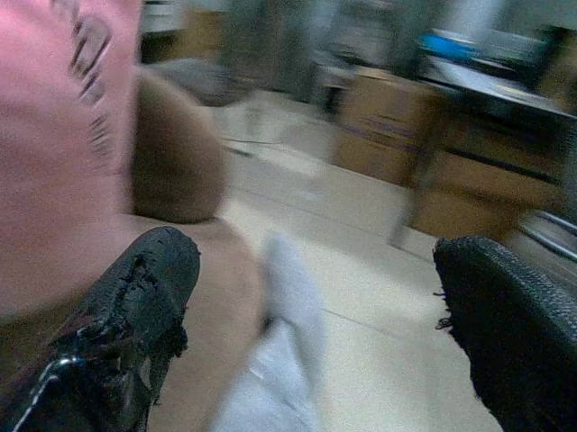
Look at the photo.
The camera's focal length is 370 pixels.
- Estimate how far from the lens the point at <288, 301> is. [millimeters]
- About 703 mm.
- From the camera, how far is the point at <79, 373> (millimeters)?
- About 58 mm.
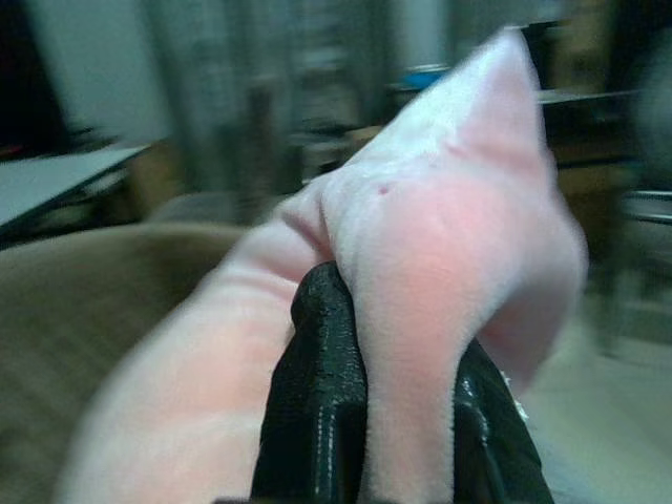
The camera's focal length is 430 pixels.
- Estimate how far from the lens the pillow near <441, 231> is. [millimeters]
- About 66 mm.
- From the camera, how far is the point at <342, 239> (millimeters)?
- About 73 mm.
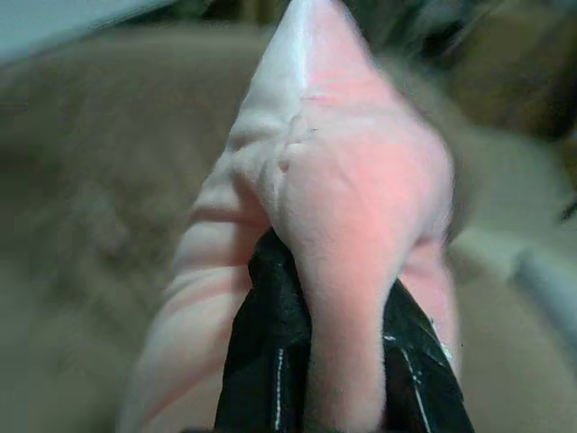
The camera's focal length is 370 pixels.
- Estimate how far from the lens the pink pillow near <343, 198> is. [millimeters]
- About 65 mm.
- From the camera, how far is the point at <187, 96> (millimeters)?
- About 468 mm.
